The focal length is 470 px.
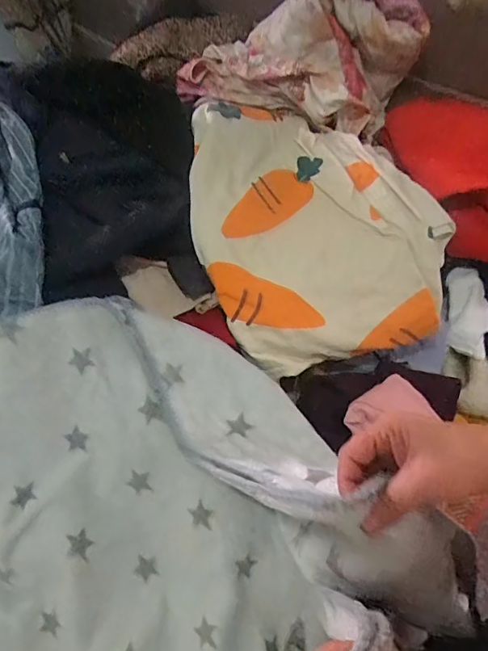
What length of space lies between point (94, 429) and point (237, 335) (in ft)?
0.813

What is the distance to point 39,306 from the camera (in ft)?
2.182

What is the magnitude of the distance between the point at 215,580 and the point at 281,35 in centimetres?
97.9

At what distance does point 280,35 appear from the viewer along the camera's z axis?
0.935 metres

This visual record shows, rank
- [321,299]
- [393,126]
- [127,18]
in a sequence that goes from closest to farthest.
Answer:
[321,299], [393,126], [127,18]

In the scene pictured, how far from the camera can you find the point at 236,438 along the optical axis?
62.0cm

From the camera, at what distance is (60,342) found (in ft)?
2.159

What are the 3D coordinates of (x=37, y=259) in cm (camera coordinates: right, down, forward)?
(-29.5, -9.4, 67.1)

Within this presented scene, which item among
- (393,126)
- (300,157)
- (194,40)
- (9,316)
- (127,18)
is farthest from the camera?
(127,18)

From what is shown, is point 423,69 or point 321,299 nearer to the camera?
point 321,299

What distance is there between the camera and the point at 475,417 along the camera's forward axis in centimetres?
86.9

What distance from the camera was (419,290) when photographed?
2.440 feet

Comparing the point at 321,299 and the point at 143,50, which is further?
the point at 143,50

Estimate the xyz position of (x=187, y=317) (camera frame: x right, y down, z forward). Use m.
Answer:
(-0.088, -0.012, 0.737)

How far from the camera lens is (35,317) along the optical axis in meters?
0.651

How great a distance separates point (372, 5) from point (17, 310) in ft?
2.626

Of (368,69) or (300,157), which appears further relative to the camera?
(368,69)

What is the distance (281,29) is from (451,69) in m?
0.336

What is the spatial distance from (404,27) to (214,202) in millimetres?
461

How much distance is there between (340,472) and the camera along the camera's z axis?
0.340 metres

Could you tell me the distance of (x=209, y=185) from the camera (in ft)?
2.508

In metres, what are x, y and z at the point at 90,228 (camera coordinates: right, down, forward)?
(-0.237, -0.150, 0.730)

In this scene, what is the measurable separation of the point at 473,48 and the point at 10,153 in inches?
31.28
